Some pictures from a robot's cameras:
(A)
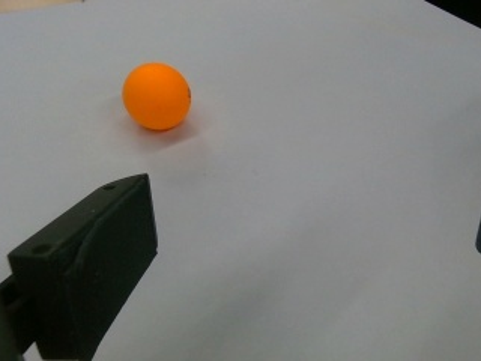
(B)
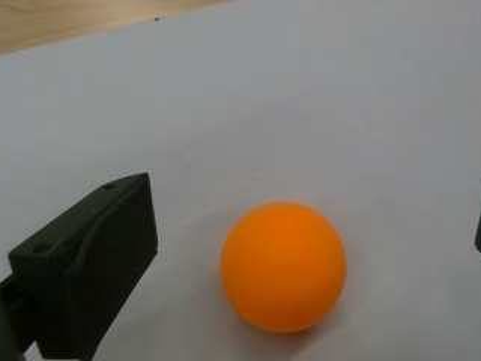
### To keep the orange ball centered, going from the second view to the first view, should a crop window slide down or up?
up

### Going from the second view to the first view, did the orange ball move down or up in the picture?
up

